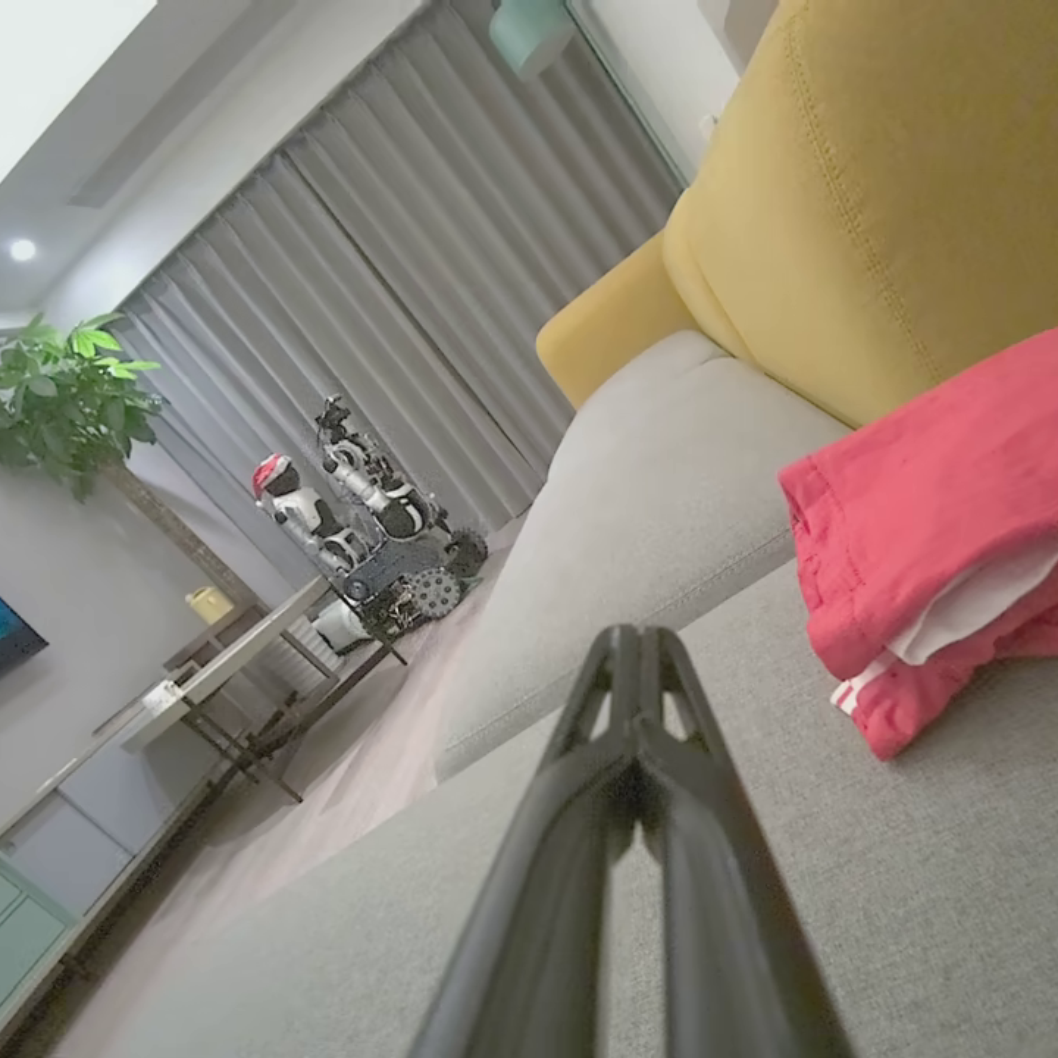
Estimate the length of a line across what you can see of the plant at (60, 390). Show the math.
Real size ~ 65.1 cm
Endpoints: (59, 485), (62, 330)
Size in pixels = sqrt((62 - 59)**2 + (485 - 330)**2) = 155 px
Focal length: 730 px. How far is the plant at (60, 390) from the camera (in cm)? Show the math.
Depth = focal length * real size / size in pixels = 730 * 65.1 / 155 = 306.6 cm
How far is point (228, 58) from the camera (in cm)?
305.6
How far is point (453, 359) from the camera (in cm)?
366.2
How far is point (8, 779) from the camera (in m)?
2.258
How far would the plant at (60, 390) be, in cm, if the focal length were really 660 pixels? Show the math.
Depth = focal length * real size / size in pixels = 660 * 65.1 / 155 = 277.2 cm
